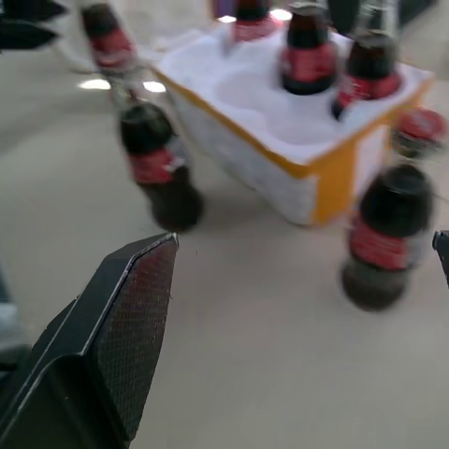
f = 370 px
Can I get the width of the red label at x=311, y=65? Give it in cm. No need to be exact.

Roughly 3 cm

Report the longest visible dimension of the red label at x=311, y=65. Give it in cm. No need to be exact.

Roughly 5 cm

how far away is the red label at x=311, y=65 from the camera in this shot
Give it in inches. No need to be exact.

Roughly 13 in

